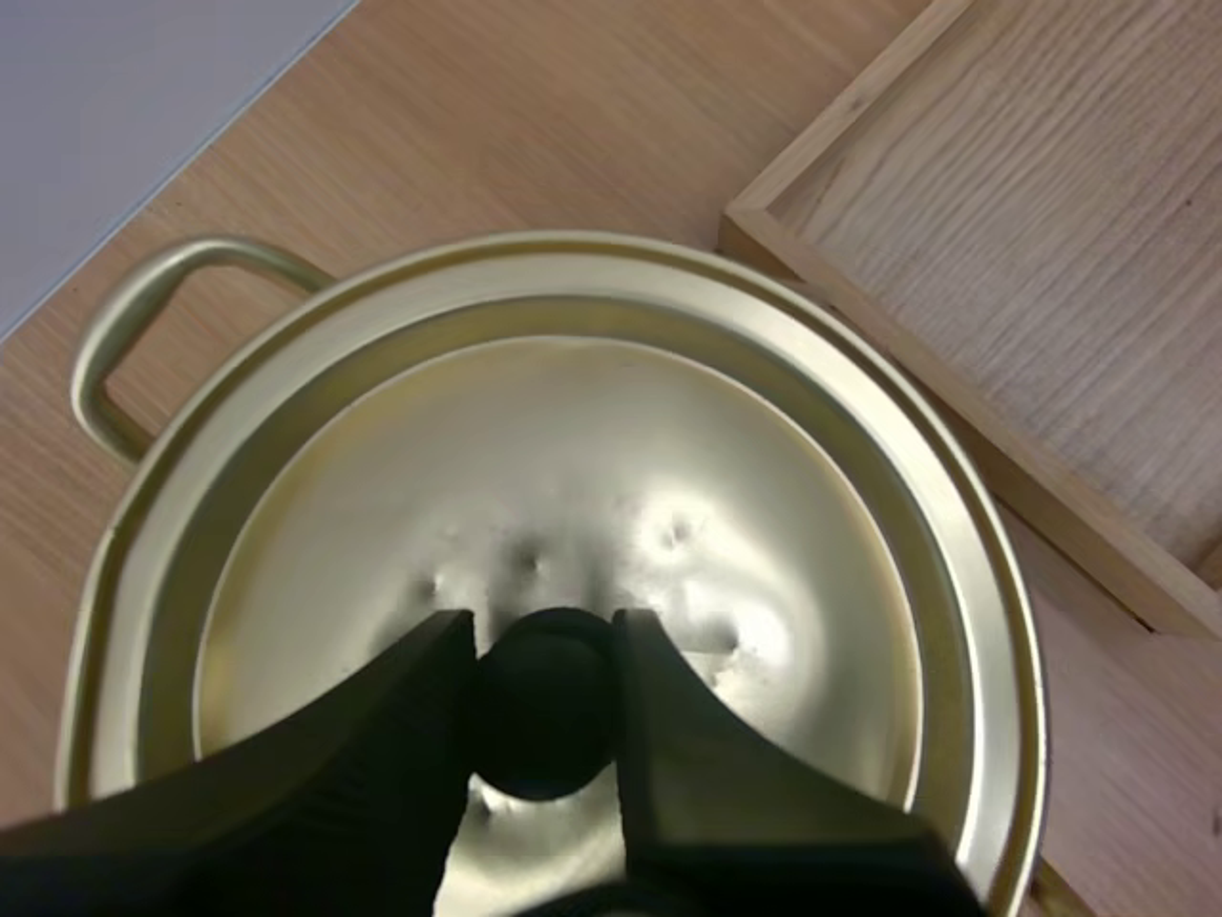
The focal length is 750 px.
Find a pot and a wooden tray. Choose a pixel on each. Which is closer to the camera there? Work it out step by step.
Pot: pixel (503, 428), depth ≈ 14.5 cm
Wooden tray: pixel (1012, 180), depth ≈ 21.0 cm
Comparison: 14.5 < 21.0
Answer: pot
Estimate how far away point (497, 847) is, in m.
0.131
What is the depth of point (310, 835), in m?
0.067
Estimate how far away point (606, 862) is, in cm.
13.1
